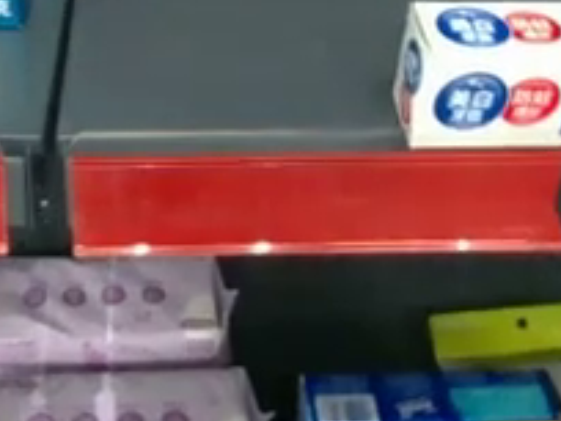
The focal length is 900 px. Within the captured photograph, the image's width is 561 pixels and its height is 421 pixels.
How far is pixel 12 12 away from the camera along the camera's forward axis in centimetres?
39.6

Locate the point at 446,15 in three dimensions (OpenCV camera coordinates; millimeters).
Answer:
(61, -73, 351)

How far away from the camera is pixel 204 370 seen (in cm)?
64.9

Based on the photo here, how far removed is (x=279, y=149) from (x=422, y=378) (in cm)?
30.8

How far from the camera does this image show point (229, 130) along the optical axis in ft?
1.17

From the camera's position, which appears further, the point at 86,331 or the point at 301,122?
the point at 86,331

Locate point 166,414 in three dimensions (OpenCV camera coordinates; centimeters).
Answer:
(-7.9, 14.0, 61.8)

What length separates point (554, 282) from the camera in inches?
33.90

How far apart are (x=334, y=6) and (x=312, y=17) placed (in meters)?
0.02

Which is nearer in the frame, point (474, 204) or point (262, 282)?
point (474, 204)

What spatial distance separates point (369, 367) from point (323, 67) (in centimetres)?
45.4

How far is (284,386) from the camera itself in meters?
0.77

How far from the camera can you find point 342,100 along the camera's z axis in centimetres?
37.6

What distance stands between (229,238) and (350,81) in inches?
3.38

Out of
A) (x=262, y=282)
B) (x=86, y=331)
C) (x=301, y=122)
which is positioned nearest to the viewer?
(x=301, y=122)

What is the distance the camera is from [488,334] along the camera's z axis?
813mm

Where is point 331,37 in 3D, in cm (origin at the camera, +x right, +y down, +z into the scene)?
(2.1, -7.8, 41.4)

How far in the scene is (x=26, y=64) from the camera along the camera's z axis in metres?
0.38

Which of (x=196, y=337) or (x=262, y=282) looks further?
(x=262, y=282)

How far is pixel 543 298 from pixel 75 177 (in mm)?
616

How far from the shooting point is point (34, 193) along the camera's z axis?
34.9 centimetres

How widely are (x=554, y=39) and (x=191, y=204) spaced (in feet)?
0.48

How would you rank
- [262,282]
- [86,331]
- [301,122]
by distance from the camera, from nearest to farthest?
[301,122]
[86,331]
[262,282]
